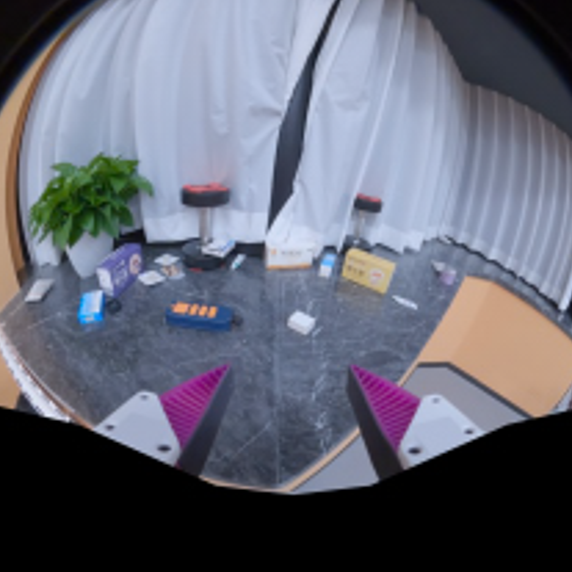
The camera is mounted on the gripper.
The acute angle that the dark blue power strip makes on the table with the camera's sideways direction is 1°.
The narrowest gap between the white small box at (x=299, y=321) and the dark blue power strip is 0.13 m.
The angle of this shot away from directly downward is 59°.
